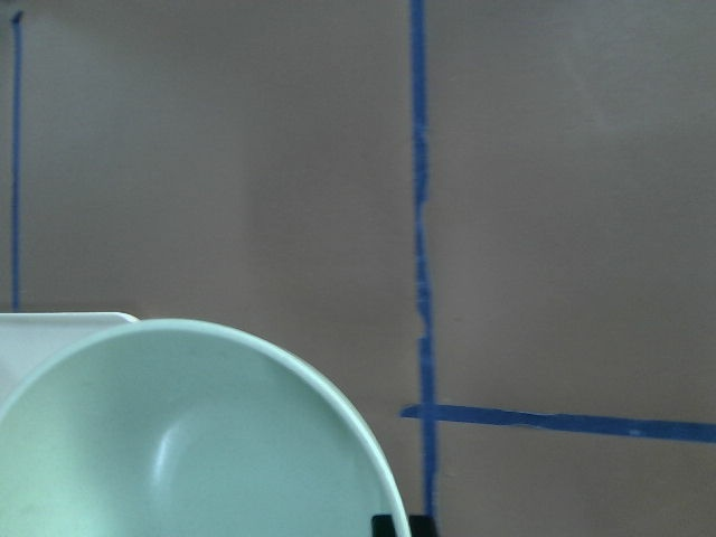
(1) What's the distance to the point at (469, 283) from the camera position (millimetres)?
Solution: 314 millimetres
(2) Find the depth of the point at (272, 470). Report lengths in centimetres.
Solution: 19 centimetres
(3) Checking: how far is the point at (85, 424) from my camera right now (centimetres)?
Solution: 18 centimetres
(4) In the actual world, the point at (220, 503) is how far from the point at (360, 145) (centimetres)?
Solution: 24 centimetres
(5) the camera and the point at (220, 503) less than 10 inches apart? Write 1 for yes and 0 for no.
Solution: 1
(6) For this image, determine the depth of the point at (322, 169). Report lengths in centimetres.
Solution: 36 centimetres
